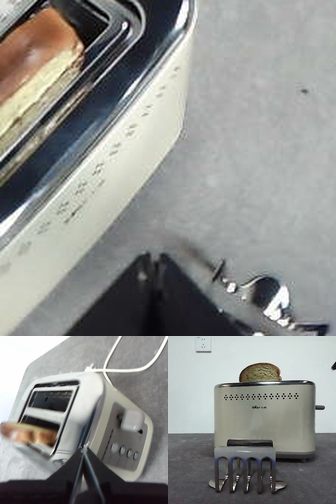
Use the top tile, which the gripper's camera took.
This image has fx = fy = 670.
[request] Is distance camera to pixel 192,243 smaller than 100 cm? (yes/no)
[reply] Yes
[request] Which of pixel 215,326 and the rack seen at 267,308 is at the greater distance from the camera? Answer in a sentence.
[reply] Between pixel 215,326 and the rack seen at 267,308, the more distant from the lens is the rack seen at 267,308.
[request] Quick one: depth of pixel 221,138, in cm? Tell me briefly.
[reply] The camera is separated from pixel 221,138 by 50.6 cm.
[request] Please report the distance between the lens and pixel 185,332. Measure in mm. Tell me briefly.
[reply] Pixel 185,332 sits 98 mm from the camera.
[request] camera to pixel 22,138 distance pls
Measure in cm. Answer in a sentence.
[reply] From the viewpoint of this photo, pixel 22,138 is 30.7 cm away.
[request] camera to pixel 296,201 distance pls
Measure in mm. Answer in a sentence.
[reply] From the viewpoint of this photo, pixel 296,201 is 493 mm away.
